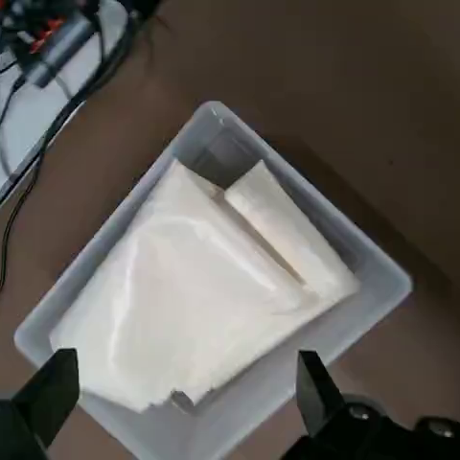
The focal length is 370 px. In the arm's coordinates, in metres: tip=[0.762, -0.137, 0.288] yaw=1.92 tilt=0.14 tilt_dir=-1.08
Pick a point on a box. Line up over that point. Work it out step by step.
Box: pixel (364, 289)
Spot straight below the gripper: (237, 254)
Offset right in the picture: about 0.128 m
Offset up in the picture: about -0.038 m
Picture right, in the arm's axes = (cos(yaw), sin(yaw)) = (cos(1.92), sin(1.92)) = (-0.342, 0.940)
Picture up, in the arm's axes = (-sin(yaw), cos(yaw)) = (-0.940, -0.342)
Move = offset right * picture right + offset up * picture up = 0.128 * (-0.342, 0.940) + (-0.038) * (-0.940, -0.342) = (-0.008, 0.133) m
New position = tip + move = (0.762, -0.137) + (-0.008, 0.133) = (0.754, -0.004) m
Length of the move = sqrt((-0.008)^2 + 0.133^2) = 0.133 m
Lined up before moving (within 0.02 m)? 0.133 >= 0.02, so no
